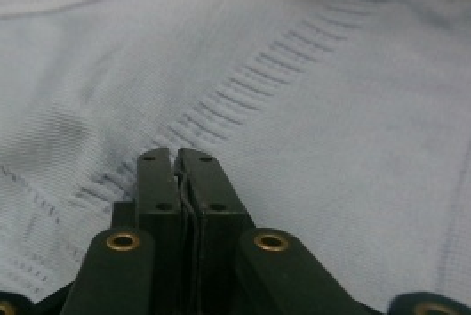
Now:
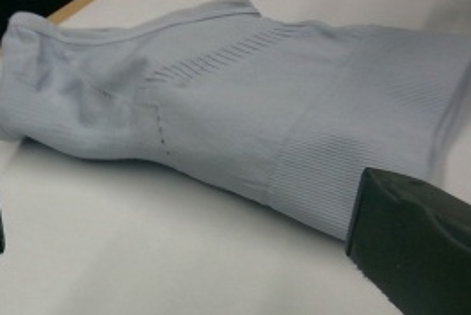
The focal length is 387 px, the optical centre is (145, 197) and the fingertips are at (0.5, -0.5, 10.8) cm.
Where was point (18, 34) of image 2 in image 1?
out of view
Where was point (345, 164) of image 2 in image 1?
out of view
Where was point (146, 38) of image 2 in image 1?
[80, 17]
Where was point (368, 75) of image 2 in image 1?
out of view
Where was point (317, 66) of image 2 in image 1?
[426, 101]
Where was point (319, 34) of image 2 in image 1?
[418, 22]
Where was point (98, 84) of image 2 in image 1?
out of view
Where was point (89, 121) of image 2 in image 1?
out of view
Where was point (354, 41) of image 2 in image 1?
out of view
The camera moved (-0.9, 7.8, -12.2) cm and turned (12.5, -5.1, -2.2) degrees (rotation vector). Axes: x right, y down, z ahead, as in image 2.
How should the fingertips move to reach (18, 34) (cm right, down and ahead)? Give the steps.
In image 1: out of view, so can't triangulate
Depth ≈ 29.5 cm
Right of the camera = (x - centre x) * depth / focal length = (18 - 145) * 29.5 / 387 = -9.7 cm
Down from the camera = (y - centre y) * depth / focal length = (34 - 197) * 29.5 / 387 = -12.4 cm
Offset = (right, down, depth) - fingertips = (-9.7, -12.4, 29.5) - (0.5, -0.5, 10.8) = (-10.2, -11.9, 18.7) cm
Would closing now pinch that exact spot? no
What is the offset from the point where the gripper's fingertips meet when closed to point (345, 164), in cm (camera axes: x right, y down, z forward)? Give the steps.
In image 1: out of view, so can't triangulate
Depth ≈ 16.2 cm
Right of the camera = (x - centre x) * depth / focal length = (345 - 145) * 16.2 / 387 = 8.4 cm
Down from the camera = (y - centre y) * depth / focal length = (164 - 197) * 16.2 / 387 = -1.4 cm
Offset = (right, down, depth) - fingertips = (8.4, -1.4, 16.2) - (0.5, -0.5, 10.8) = (7.9, -0.9, 5.4) cm
Would closing now pinch that exact spot? no
